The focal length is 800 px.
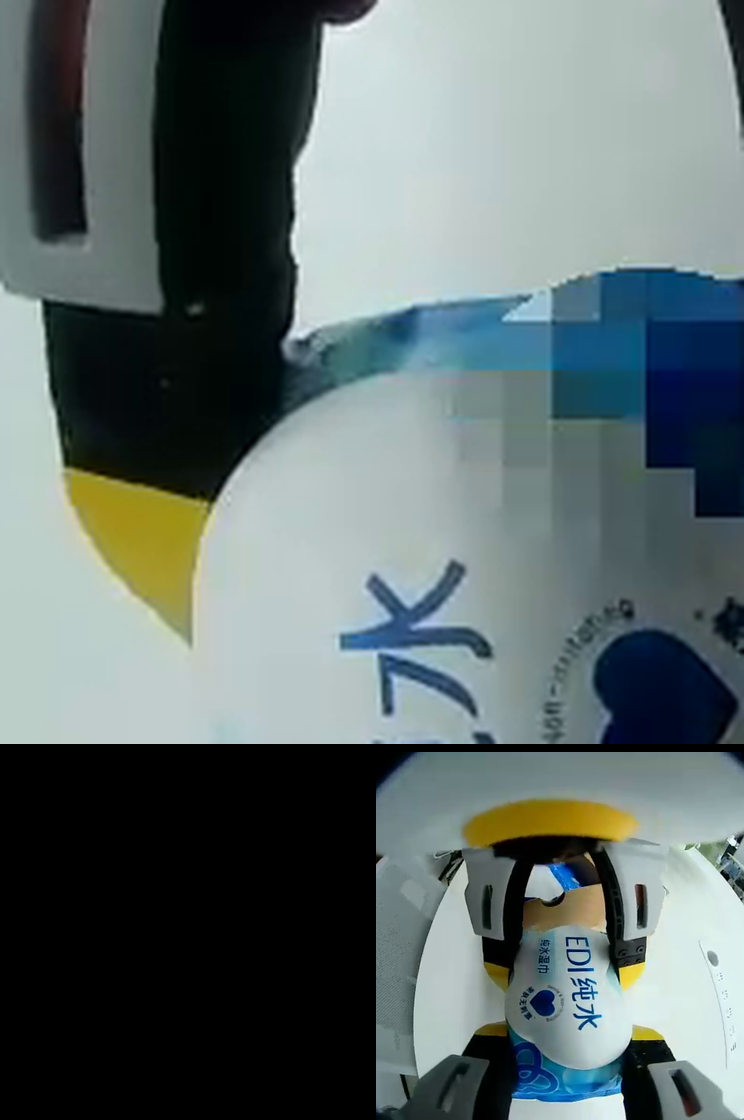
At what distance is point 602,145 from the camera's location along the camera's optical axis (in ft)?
0.918

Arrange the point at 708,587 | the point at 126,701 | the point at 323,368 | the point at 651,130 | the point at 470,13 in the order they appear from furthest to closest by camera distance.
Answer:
the point at 470,13 > the point at 651,130 > the point at 126,701 > the point at 323,368 > the point at 708,587

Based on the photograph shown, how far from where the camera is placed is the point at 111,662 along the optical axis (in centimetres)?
21.5

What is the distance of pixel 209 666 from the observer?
0.279 ft

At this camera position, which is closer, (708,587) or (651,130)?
(708,587)

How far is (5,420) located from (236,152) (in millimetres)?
241

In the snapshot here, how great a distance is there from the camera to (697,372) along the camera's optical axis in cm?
7.9

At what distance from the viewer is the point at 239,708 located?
3.16 inches

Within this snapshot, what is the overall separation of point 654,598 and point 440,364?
0.035 m

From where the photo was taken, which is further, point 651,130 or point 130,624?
point 651,130

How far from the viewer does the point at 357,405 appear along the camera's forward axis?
8.6 centimetres

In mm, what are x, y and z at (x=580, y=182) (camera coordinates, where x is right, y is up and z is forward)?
(70, 68, 271)

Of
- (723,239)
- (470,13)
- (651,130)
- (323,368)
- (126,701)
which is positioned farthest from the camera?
(470,13)

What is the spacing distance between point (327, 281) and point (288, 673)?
0.670ft

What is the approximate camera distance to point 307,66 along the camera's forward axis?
0.280 feet

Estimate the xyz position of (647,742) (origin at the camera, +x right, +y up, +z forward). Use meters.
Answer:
(0.025, -0.034, 0.065)

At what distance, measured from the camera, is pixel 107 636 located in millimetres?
220

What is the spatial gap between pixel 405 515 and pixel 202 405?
2.5 cm

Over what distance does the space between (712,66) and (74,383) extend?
300 millimetres

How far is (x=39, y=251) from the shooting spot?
0.253 ft

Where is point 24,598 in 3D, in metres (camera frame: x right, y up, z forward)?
(-0.116, -0.067, 0.236)

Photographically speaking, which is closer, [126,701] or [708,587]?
[708,587]

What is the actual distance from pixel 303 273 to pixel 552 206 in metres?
0.088
